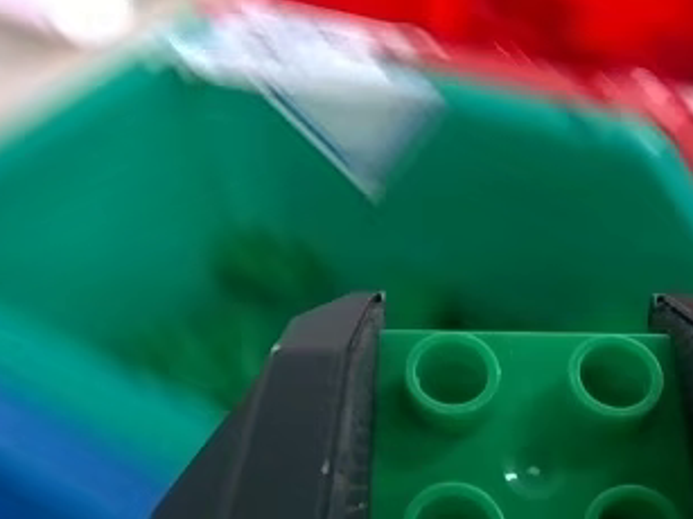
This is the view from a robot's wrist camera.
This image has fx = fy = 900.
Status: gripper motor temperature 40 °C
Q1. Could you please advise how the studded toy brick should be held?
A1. Firmly, by its opposite sides.

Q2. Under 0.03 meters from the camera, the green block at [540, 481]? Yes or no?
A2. No

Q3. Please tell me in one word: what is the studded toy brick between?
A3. Fingers

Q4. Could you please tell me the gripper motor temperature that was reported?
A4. The reported gripper motor temperature is 40 °C.

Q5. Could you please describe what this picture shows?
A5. A gripper with dark fingers holds a green toy brick with round studs, in front of a blurred teal container with red, blue and whitish shapes around it.

